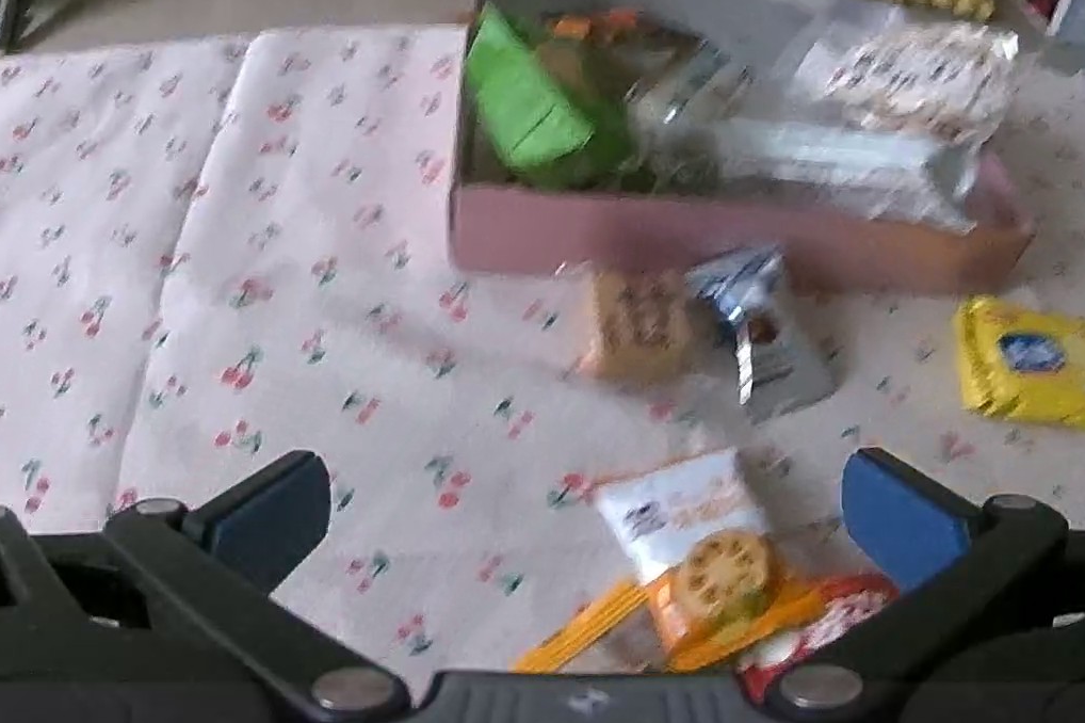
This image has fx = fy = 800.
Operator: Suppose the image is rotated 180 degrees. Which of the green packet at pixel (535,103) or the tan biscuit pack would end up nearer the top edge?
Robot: the tan biscuit pack
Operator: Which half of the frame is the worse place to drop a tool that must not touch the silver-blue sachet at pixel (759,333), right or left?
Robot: right
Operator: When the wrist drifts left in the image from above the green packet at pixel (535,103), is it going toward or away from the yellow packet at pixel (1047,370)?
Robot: away from
